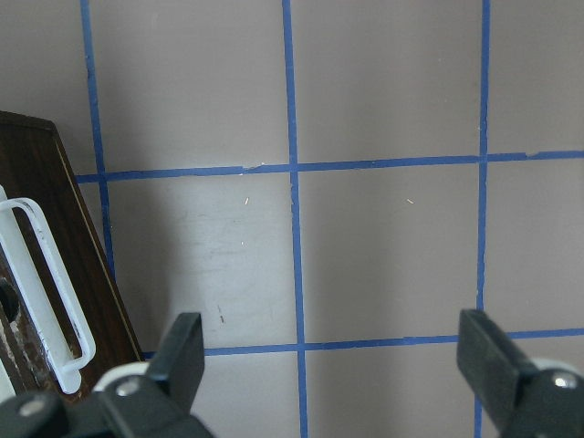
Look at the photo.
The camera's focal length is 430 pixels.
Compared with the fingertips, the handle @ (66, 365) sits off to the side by twenty-three centimetres to the left.
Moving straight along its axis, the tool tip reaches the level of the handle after twenty centimetres.
